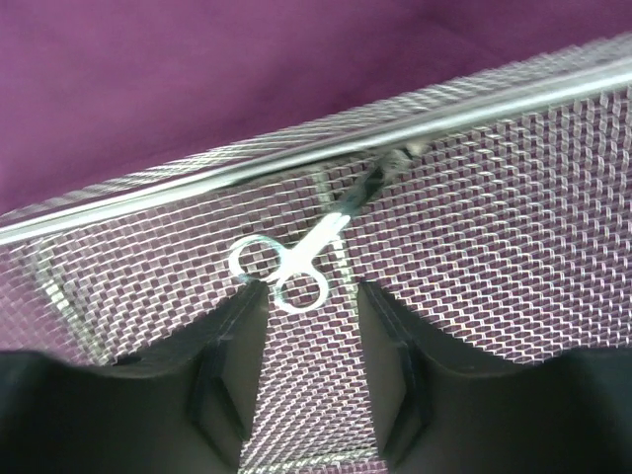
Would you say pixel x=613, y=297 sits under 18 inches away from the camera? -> Yes
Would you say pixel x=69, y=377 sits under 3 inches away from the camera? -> Yes
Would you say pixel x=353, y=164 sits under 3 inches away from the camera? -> No
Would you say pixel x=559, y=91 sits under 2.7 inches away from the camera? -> No
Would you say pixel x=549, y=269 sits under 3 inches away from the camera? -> No
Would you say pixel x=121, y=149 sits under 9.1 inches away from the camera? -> Yes
